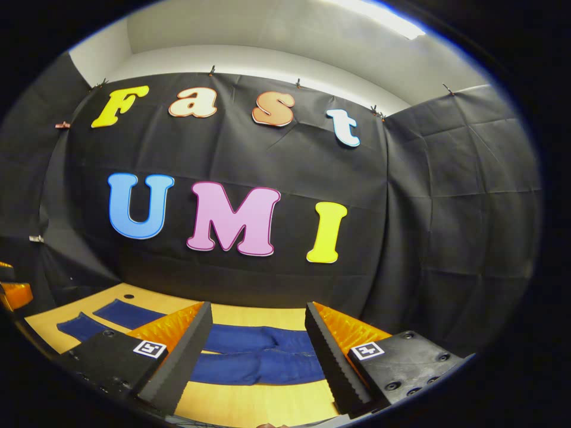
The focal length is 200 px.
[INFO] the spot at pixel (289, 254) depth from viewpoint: 760 mm
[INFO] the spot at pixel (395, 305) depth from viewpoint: 765 mm
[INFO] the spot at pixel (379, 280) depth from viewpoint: 894 mm
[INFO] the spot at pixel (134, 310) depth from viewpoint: 448 mm
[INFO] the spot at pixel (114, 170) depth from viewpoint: 551 mm
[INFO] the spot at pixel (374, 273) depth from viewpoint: 911 mm
